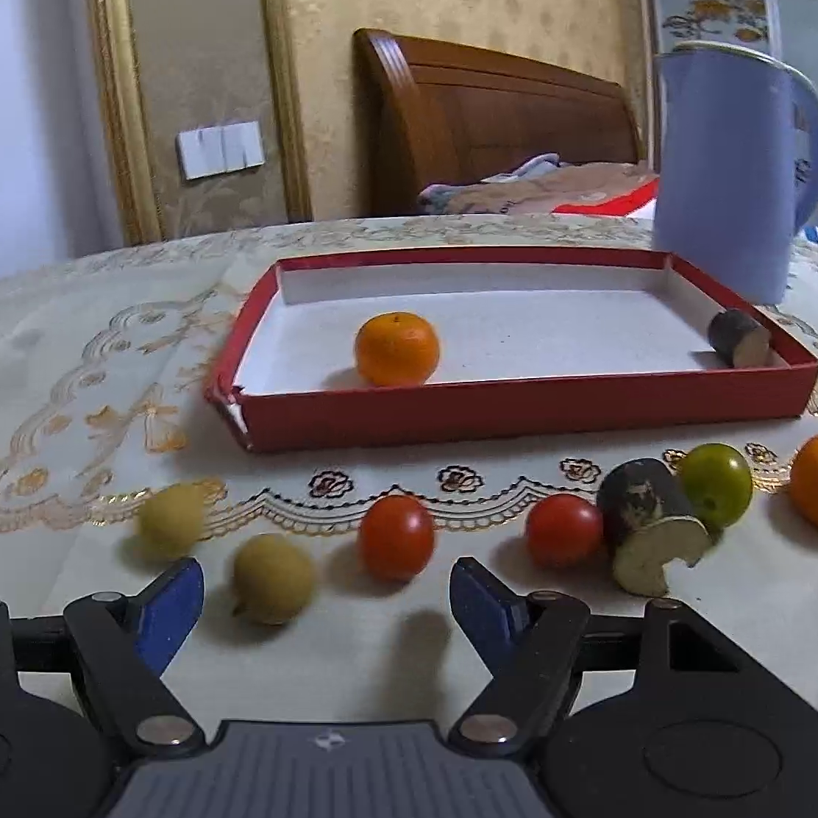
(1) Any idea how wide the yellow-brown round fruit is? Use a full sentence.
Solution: The span of the yellow-brown round fruit from edge to edge is 2.7 cm.
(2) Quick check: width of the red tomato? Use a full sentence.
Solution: To fit around the red tomato, the fingers should spread 2.7 cm.
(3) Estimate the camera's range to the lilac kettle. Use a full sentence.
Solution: The z-distance from the camera to the lilac kettle is 34.2 cm.
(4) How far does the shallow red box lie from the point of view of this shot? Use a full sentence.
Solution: The shallow red box is at a depth of 23.2 cm.
